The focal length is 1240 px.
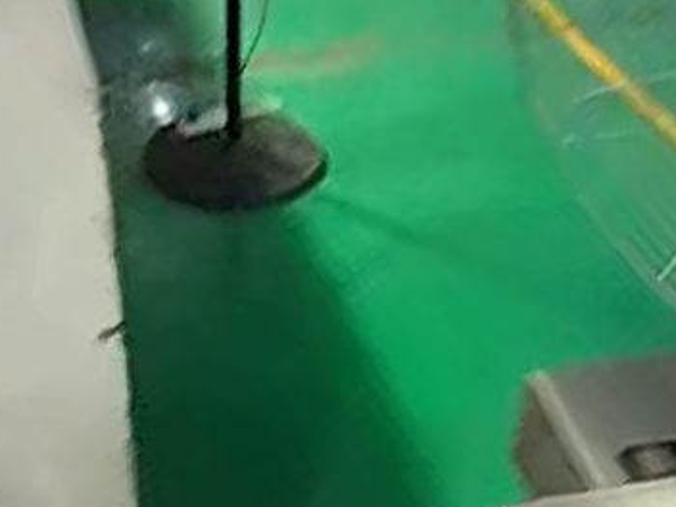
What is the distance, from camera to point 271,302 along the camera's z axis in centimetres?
274.7

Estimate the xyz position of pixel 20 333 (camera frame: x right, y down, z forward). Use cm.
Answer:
(-23.7, 6.0, 92.5)

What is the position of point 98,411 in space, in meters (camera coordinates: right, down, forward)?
(-0.189, 0.126, 0.975)

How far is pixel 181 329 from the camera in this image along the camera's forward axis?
2552 mm

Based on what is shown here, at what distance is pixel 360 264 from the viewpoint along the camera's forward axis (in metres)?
2.802

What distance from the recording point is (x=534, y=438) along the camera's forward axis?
0.741 metres

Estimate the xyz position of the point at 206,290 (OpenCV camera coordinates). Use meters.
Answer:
(-0.284, 0.083, 2.678)

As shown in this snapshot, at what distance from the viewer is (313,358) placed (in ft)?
9.069

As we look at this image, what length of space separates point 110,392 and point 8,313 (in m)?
0.108

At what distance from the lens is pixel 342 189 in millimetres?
2789

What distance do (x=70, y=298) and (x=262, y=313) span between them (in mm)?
1807

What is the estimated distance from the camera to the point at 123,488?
1.007 meters

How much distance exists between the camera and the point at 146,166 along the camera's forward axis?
106.63 inches

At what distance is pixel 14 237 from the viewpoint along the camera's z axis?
87.7cm
